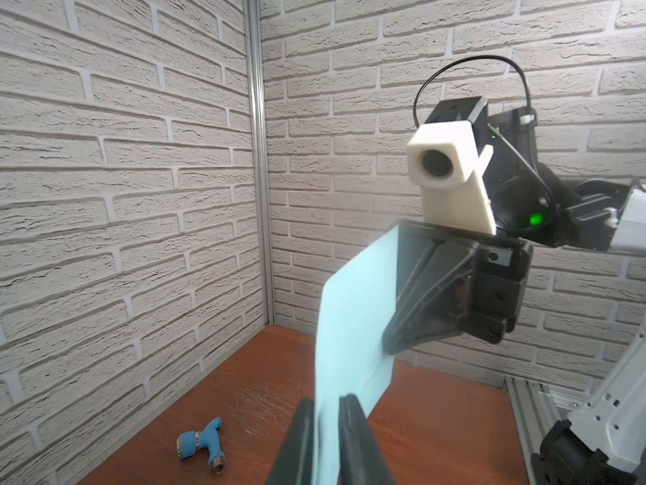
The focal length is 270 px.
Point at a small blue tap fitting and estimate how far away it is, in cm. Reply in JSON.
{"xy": [194, 440], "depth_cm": 49.9}
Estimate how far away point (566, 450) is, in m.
0.39
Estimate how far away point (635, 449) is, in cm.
34.0
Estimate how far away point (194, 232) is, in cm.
66.0
